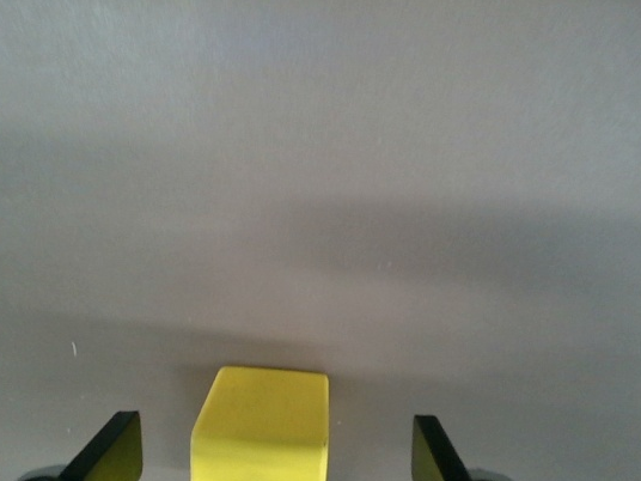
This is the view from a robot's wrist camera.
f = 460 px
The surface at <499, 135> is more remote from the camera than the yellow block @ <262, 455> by 0.026m.
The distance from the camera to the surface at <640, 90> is 0.179m.
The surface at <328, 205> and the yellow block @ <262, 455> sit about 0.098m from each other.
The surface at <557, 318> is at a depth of 0.200m.
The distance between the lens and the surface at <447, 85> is 0.179m.
